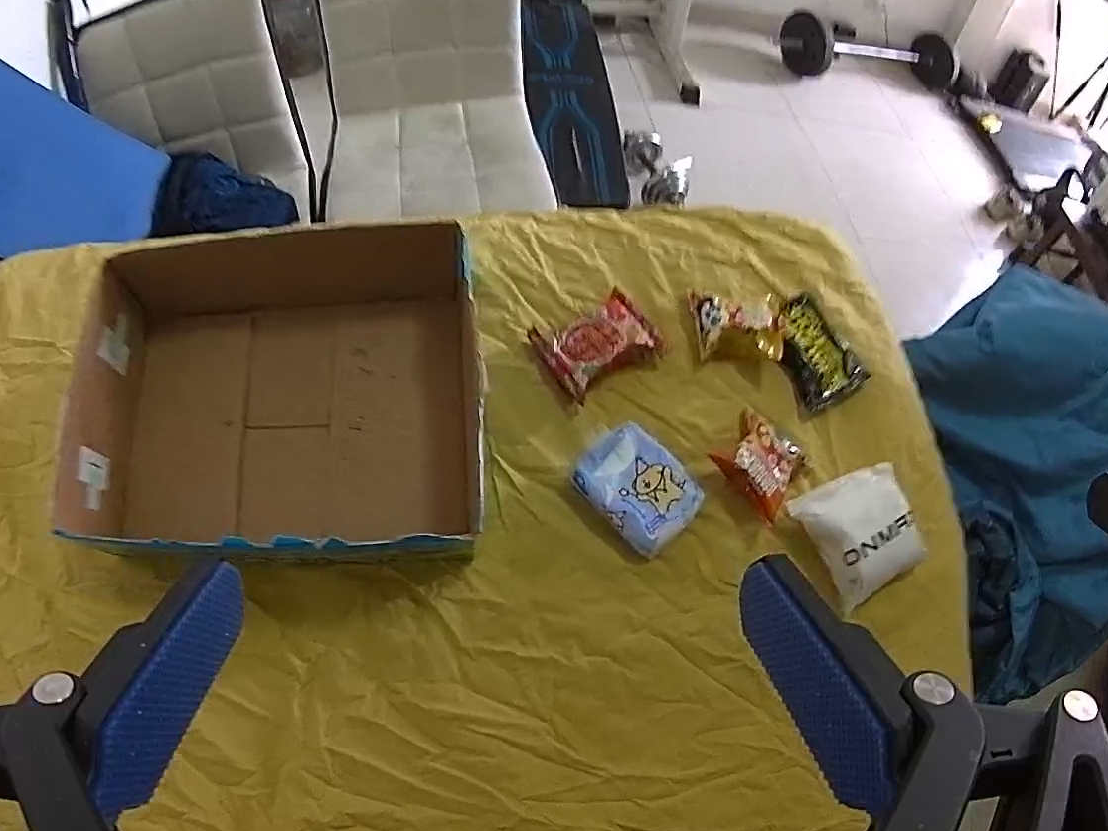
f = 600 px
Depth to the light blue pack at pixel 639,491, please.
Maybe 43.7 centimeters.

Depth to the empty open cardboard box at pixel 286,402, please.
Maybe 47.0 centimeters.

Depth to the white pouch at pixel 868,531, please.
Maybe 39.3 centimeters.

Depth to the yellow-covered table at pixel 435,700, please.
Maybe 37.3 centimeters.

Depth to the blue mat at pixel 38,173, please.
Maybe 67.0 centimeters.

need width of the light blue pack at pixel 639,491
It's about 9.6 centimeters across.

